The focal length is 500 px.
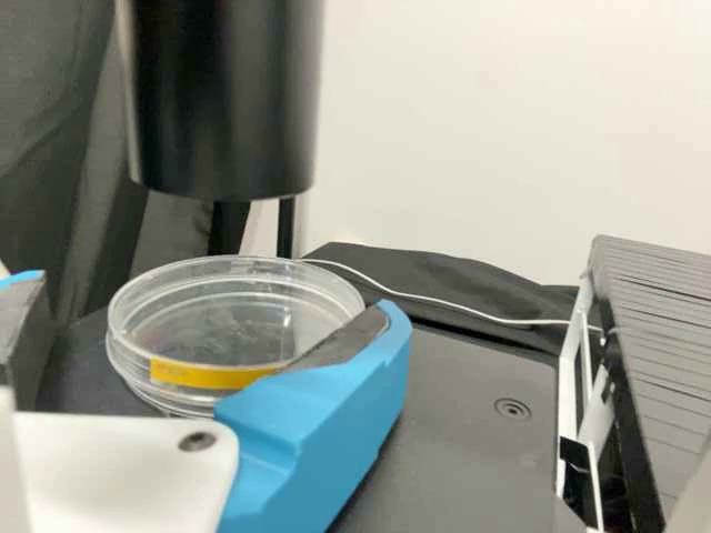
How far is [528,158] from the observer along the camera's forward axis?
28.68 inches

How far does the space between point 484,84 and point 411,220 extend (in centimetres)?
23.6

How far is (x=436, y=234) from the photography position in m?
0.83

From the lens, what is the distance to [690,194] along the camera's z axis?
0.67 metres

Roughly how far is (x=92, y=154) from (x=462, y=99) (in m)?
0.54

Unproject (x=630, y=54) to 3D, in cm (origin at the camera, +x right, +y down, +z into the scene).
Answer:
(35.2, -27.0, 64.4)

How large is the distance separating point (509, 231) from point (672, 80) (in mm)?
283

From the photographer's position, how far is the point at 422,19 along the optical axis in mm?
718

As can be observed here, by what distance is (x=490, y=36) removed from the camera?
0.69 m

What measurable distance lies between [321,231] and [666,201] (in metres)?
0.54

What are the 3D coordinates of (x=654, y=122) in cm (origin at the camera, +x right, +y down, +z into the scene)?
(38.8, -18.5, 65.2)

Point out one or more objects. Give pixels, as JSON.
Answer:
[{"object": "black cylinder", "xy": [221, 100]}, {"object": "dish", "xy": [233, 328]}]

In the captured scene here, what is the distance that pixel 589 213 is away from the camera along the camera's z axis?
0.72m

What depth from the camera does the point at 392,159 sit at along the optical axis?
80.8 centimetres

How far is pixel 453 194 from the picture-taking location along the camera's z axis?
0.79 meters
